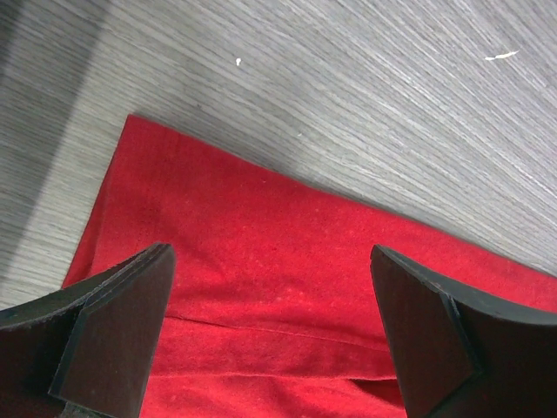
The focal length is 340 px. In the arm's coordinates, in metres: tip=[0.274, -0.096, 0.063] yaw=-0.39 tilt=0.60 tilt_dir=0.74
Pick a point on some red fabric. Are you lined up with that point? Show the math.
Red fabric: pixel (271, 334)
Where the gripper would land if lowered vertically: (249, 217)
Error right in the picture ≈ 0.012 m
Error up in the picture ≈ -0.080 m
Picture right, in the arm's axes = (cos(yaw), sin(yaw)) = (cos(-0.39), sin(-0.39)) = (0.925, -0.380)
Picture up, in the arm's axes = (-sin(yaw), cos(yaw)) = (0.380, 0.925)
Move = error right × picture right + error up × picture up = 0.012 × (0.925, -0.380) + (-0.080) × (0.380, 0.925) = (-0.019, -0.079) m
New position = tip + move = (0.274, -0.096) + (-0.019, -0.079) = (0.255, -0.175) m
Distance to move = √((-0.019)² + (-0.079)²) = 0.081 m
Lined up (within 0.02 m)? 0.081 ≥ 0.02, so no
